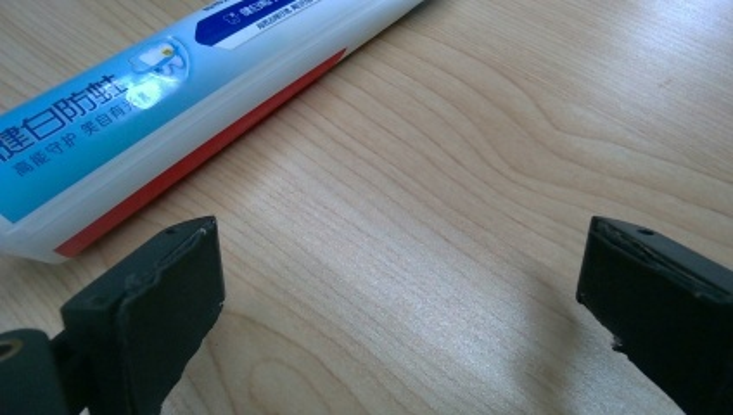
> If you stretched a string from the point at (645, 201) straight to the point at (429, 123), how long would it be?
It's about 7.4 centimeters.
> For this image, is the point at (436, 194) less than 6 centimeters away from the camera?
No
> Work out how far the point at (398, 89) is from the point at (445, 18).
Just about 4.7 centimeters.
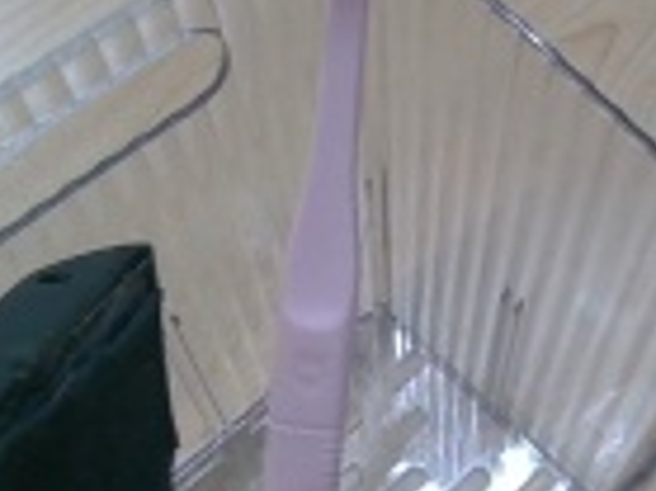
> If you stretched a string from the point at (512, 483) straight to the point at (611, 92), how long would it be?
It's about 11.9 centimeters.
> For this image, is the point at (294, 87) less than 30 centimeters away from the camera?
Yes
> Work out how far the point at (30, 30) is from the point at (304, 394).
Just about 18.4 centimeters.
